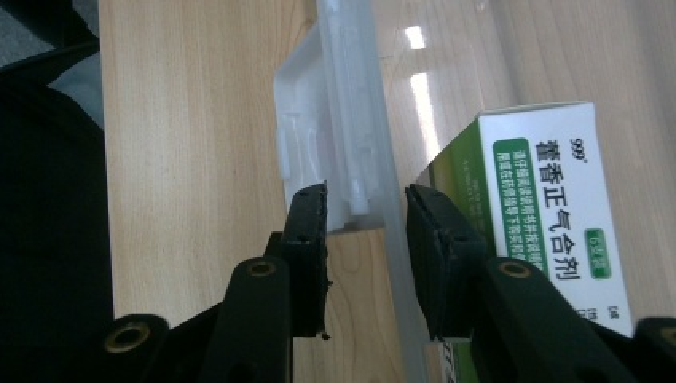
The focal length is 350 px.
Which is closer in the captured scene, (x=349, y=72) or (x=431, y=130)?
(x=349, y=72)

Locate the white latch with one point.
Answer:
(319, 160)

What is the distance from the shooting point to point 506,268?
6.7cm

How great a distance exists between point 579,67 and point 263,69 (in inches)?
6.67

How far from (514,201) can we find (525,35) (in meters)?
0.146

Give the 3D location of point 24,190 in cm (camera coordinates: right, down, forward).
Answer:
(-21.5, 0.0, 23.7)

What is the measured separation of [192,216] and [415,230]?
138mm

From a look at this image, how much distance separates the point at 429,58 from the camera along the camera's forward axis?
188 mm

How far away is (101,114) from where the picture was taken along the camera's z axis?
29.8cm

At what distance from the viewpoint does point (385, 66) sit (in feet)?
0.623

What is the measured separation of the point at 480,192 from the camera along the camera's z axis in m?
0.086

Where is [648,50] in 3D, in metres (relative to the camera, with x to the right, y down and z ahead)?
(0.161, -0.073, 0.179)

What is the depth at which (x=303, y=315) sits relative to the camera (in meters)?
0.077

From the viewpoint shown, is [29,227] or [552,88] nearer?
[552,88]

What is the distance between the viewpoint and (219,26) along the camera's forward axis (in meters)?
0.201

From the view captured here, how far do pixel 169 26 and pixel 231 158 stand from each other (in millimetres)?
91

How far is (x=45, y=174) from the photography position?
0.815 feet

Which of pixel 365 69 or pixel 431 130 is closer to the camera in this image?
pixel 365 69
